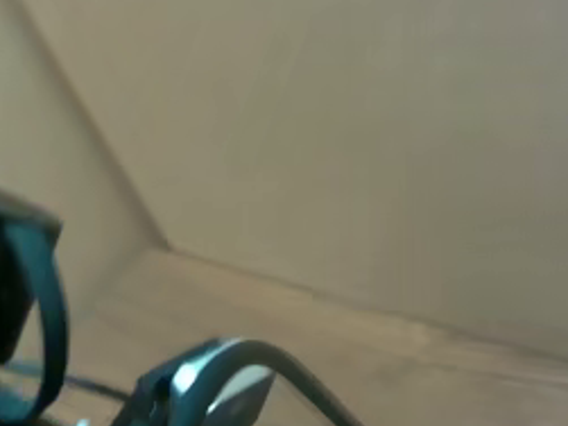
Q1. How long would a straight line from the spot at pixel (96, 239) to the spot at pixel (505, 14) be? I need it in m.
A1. 0.71m.

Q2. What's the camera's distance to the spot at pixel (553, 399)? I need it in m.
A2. 0.66m.

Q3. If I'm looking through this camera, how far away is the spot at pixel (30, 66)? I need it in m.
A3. 0.94m.

